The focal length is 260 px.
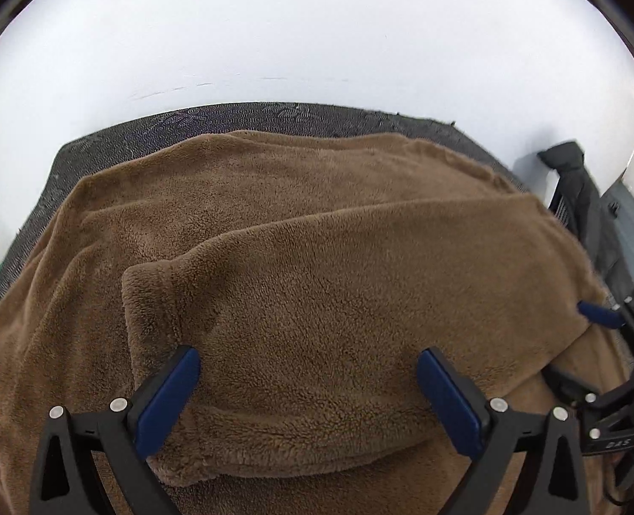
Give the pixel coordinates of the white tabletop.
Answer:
(314, 39)

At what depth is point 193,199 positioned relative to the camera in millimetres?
181

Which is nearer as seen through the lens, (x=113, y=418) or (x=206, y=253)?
(x=113, y=418)

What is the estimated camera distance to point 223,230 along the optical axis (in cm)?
16.3

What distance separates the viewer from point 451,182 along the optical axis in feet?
0.833

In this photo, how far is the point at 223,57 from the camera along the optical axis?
1.158 feet

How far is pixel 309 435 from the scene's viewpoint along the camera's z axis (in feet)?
0.281

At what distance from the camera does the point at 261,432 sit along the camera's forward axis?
0.085 metres

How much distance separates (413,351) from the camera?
0.118 metres

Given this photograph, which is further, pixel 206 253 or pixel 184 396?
pixel 206 253

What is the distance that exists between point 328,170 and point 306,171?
20 mm

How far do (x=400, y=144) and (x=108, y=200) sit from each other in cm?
32.0

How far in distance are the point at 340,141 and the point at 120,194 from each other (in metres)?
0.230

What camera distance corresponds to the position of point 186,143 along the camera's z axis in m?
0.210

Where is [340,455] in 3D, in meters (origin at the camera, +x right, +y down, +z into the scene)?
(0.010, 0.078, 0.082)

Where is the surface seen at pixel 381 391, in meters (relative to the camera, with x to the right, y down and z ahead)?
(0.029, 0.059, 0.103)

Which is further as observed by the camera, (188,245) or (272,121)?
(272,121)

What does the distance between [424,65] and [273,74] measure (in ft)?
1.184
